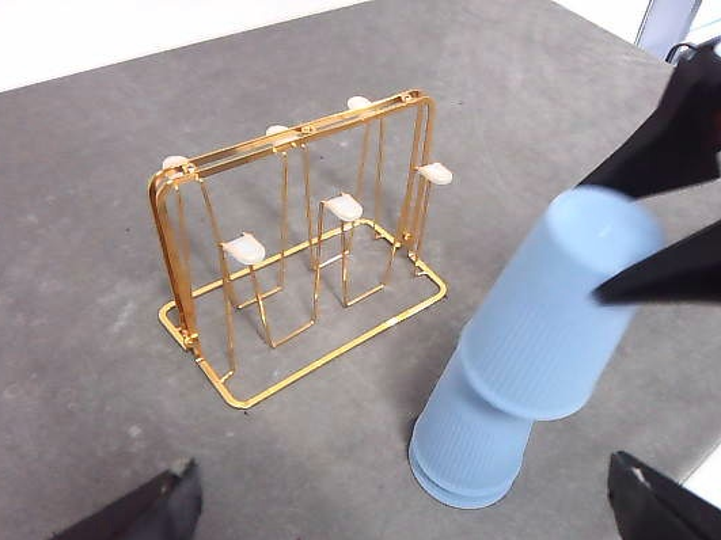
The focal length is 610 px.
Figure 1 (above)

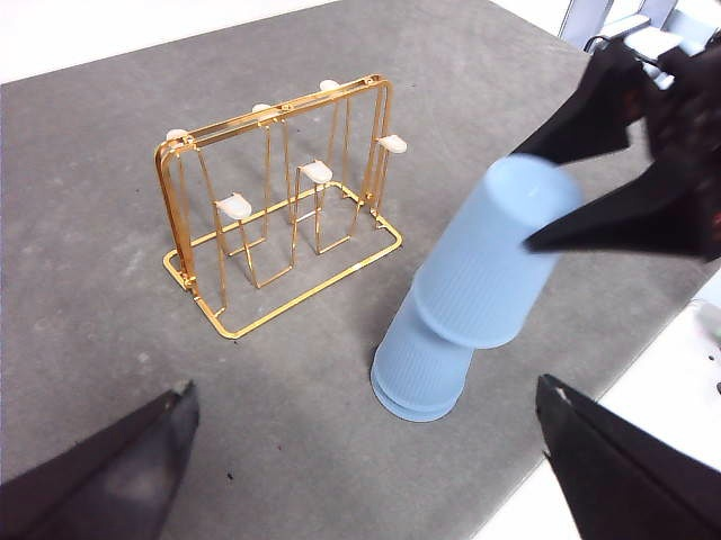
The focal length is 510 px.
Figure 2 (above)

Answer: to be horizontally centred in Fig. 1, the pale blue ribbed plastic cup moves left.
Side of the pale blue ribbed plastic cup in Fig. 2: right.
